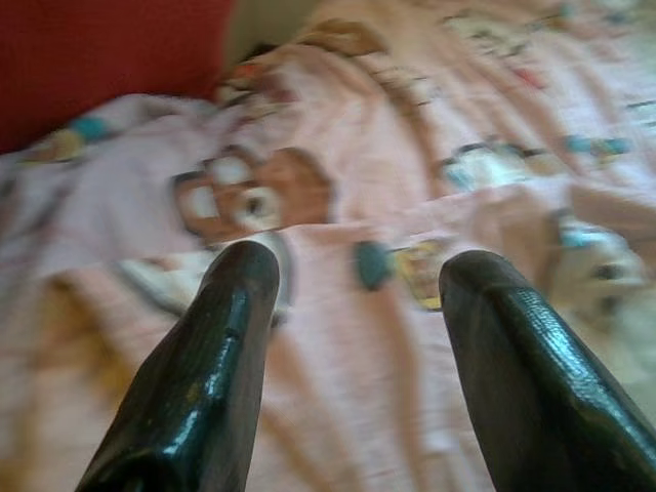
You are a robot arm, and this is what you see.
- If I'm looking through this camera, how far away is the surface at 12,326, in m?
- Somewhere near 0.251 m.
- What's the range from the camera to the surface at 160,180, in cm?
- 40.0 cm, roughly.
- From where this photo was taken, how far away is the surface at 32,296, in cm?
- Around 26.0 cm.
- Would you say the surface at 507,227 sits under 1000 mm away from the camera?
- Yes.
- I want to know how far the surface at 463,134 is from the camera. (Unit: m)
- Looks like 0.566 m.
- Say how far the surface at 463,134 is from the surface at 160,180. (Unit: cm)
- About 40.1 cm apart.
